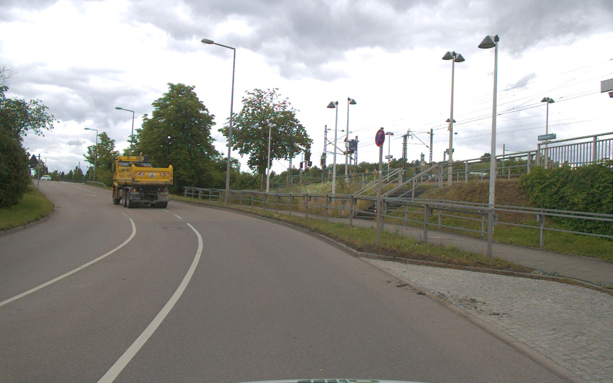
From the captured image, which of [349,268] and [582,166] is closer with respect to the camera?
[349,268]

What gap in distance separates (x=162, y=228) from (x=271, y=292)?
1268 centimetres

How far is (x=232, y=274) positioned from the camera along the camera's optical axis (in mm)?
9545

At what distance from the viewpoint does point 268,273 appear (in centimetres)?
977

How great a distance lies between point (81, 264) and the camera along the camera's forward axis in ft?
35.0

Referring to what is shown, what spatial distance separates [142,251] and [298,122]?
30.6 meters

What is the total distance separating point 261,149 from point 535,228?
28174mm

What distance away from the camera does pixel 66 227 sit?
65.7ft

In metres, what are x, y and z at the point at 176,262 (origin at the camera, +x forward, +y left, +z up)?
(11.06, 2.89, -1.51)

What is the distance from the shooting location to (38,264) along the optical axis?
10707 millimetres

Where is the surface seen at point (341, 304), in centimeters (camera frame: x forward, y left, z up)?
(725, -42, -156)

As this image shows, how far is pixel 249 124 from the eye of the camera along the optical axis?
4129 cm

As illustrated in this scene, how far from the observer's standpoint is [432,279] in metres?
9.02

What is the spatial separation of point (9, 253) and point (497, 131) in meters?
14.0

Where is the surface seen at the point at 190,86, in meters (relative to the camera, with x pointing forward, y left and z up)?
(55.64, 13.10, 10.46)

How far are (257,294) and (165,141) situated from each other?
4795 cm

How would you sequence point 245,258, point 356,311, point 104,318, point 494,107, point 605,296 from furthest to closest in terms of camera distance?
point 494,107 → point 245,258 → point 605,296 → point 356,311 → point 104,318

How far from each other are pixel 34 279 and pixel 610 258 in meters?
12.2

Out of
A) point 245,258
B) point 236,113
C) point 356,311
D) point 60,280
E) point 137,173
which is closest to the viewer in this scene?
point 356,311

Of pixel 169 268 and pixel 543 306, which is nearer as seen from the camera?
pixel 543 306

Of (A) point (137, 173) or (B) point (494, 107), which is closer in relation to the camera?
(B) point (494, 107)

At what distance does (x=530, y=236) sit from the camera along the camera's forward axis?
15211 millimetres

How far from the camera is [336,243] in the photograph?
14180 millimetres
